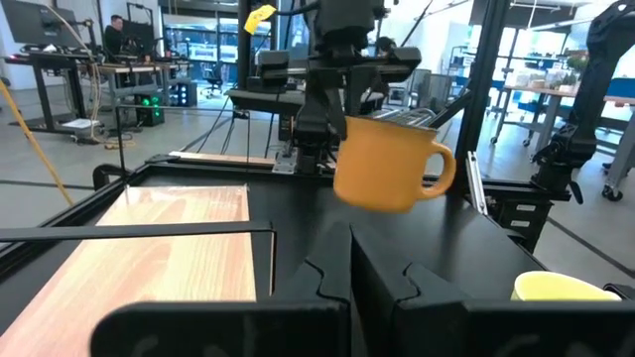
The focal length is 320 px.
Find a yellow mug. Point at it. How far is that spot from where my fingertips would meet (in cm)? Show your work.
Where the fingertips would meet: at (349, 238), depth ≈ 11.0 cm
Yellow mug: at (387, 149), depth ≈ 31.6 cm
Ahead = object depth − fingertip depth = 31.6 − 11.0 = 20.6 cm
Right of the fingertips ≈ 5.6 cm
Down from the fingertips ≈ -5.1 cm
Straight-line distance = √(ahead² + right² + down²) = √(20.6² + 5.6² + (-5.1)²) = 21.9 cm
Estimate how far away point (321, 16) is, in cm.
31.8
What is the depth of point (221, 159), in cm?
79.4
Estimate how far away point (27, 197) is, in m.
2.175
